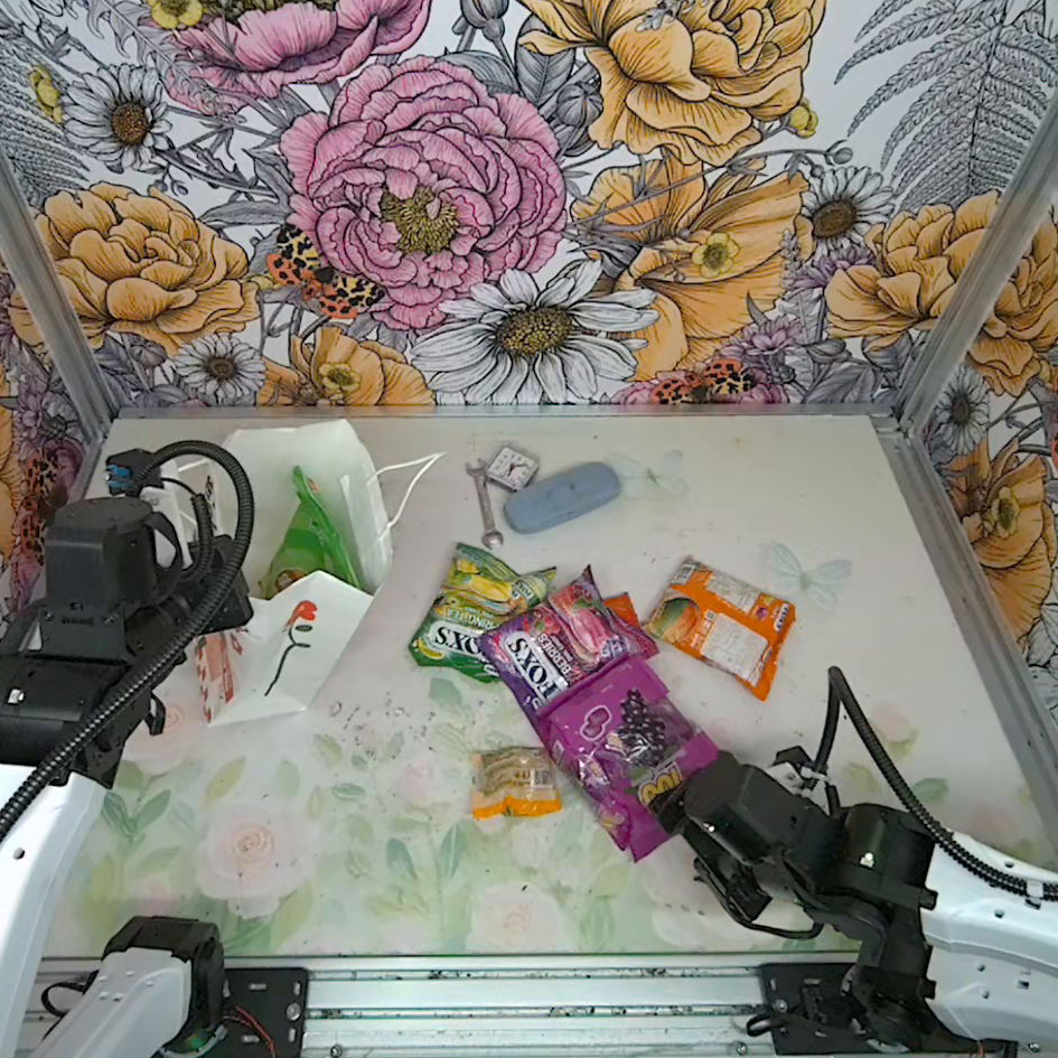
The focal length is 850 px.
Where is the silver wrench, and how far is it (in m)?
(478, 471), 1.156 m
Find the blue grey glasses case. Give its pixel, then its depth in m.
(562, 497), 1.103 m
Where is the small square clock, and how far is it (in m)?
(513, 469), 1.140 m
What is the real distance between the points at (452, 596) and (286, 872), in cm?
34.0
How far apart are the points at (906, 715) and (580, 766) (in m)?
0.389
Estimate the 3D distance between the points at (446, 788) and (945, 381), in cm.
90.0
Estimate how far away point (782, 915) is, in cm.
81.5
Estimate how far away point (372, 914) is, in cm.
80.6
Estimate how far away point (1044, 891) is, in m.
0.525
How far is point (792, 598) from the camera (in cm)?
103.9
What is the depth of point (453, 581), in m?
1.011
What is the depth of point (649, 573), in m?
1.058
